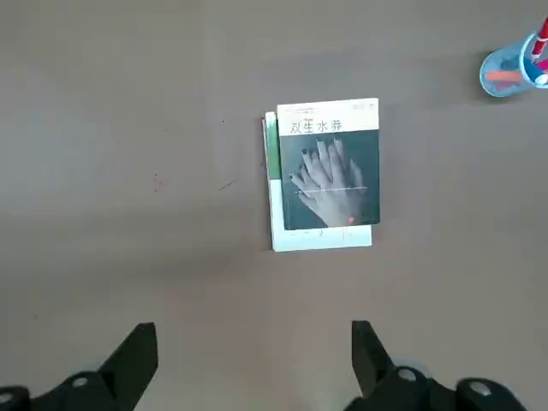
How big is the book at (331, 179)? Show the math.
Physical size ~ 20.9 cm
Edges: (327, 102), (334, 227)
Size in pixels = sqrt((334 - 327)**2 + (227 - 102)**2) = 125 px
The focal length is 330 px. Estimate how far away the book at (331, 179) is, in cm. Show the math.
Distance from the camera = focal length * physical size / size in pixels = 330 * 20.9 / 125 = 55.2 cm
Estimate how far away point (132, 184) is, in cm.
60.4
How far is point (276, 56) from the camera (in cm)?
58.0
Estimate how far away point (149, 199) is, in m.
0.608
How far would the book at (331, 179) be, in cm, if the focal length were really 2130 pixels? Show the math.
Distance from the camera = focal length * physical size / size in pixels = 2130 * 20.9 / 125 = 356.1 cm
